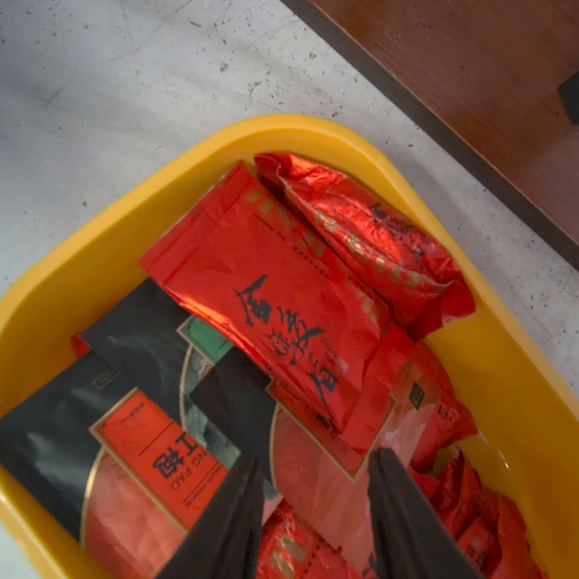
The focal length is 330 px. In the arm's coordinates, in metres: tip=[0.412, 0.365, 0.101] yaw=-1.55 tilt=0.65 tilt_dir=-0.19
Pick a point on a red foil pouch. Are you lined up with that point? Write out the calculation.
Red foil pouch: at (392, 254)
Going straight down, the gripper lands at: (303, 437)
Gap right in the picture ≈ 0.029 m
Gap up in the picture ≈ 0.063 m
Picture right, in the arm's axes = (cos(yaw), sin(yaw)) = (cos(-1.55), sin(-1.55)) = (0.021, -1.000)
Picture up, in the arm's axes = (-sin(yaw), cos(yaw)) = (1.000, 0.021)
Move = gap right × picture right + gap up × picture up = 0.029 × (0.021, -1.000) + 0.063 × (1.000, 0.021) = (0.064, -0.028) m
Goal = tip + move = (0.412, 0.365) + (0.064, -0.028) = (0.476, 0.337) m
Length of the move = √(0.064² + (-0.028)²) = 0.070 m
Lined up (within 0.02 m)? 0.070 ≥ 0.02, so no
